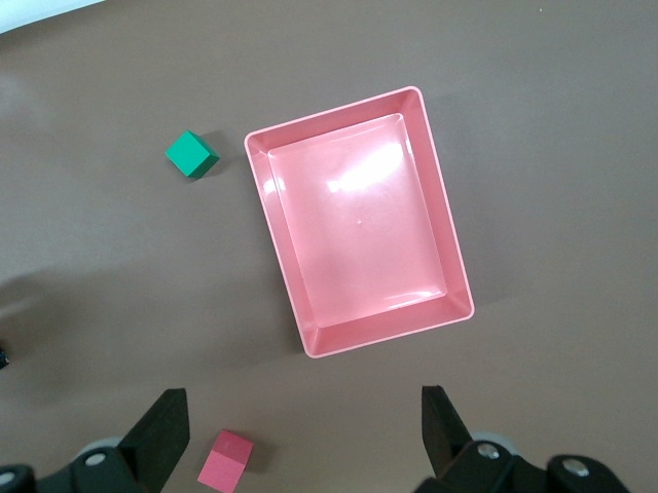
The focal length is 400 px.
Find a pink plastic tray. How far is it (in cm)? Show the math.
Pixel: (283, 247)
Edges: (330, 110), (396, 337)
Size in the image = √((396 − 330)² + (337 − 110)²) = 236 px
Actual size ≈ 32.5 cm
Distance = focal length × actual size / size in the image = 400 × 32.5 / 236 = 55.1 cm
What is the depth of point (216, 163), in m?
0.626
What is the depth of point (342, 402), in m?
0.665
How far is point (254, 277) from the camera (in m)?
0.645
